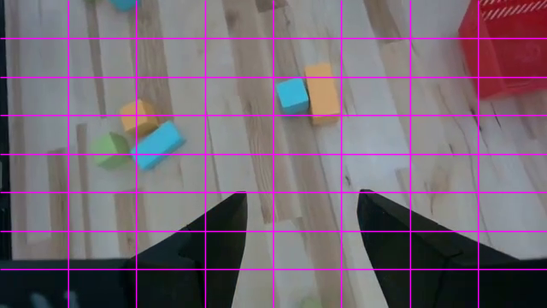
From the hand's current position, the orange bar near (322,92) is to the right.
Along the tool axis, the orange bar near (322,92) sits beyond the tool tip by 21cm.
